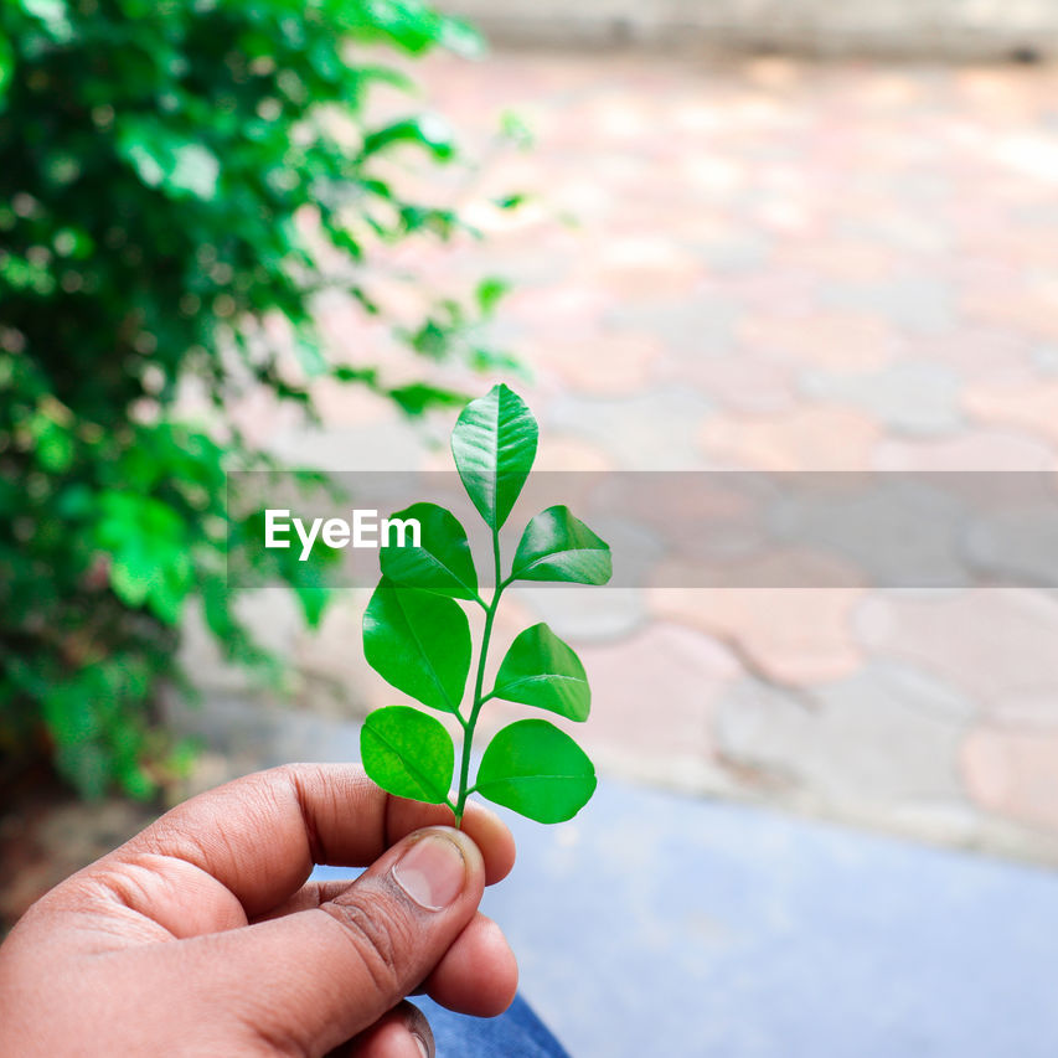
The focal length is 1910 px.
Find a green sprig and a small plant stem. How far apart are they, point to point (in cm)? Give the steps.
Green sprig: at (443, 635), depth: about 44.3 cm
Small plant stem: at (480, 679), depth: about 45.3 cm
Difference across the image: about 1.4 cm
Depth difference = 45.3 - 44.3 = 1.0 cm
Straight-line distance = sqrt(difference across the image^2 + depth difference^2) = sqrt(1.4^2 + 1.0^2) = 1.7 cm
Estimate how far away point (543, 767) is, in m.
0.45
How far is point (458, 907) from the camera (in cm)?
48.2
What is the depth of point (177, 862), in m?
0.50
